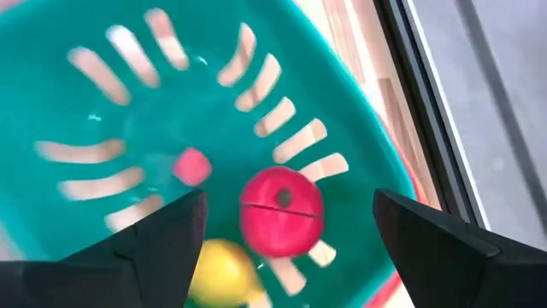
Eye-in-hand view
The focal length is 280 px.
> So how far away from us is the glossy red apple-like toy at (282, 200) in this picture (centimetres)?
17
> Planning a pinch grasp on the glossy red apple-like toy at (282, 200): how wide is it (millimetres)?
53
